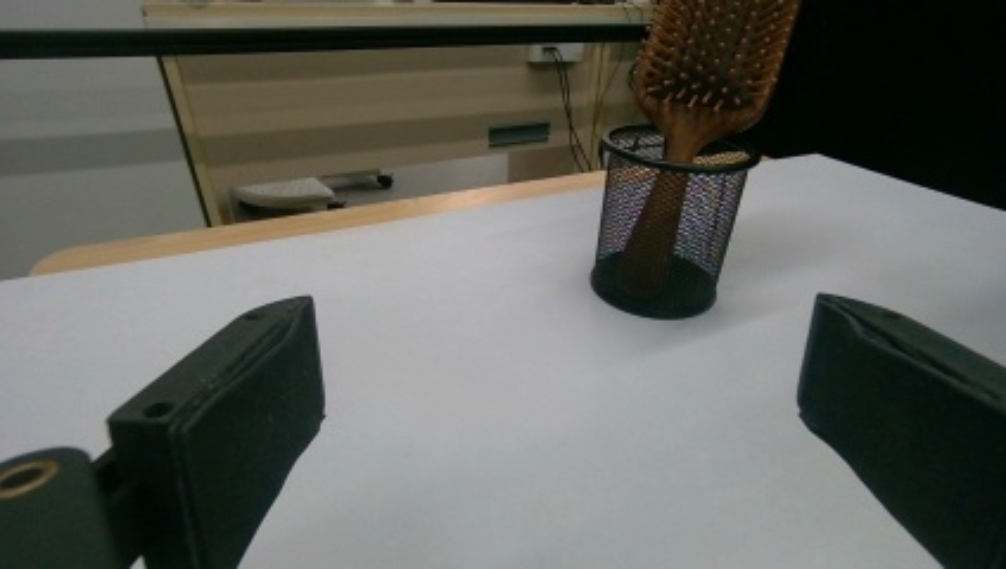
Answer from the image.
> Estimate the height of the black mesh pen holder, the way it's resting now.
approximately 97 mm
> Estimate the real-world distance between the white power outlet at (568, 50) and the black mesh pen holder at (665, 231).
approximately 1403 mm
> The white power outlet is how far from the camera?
approximately 1524 mm
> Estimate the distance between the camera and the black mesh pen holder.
approximately 292 mm
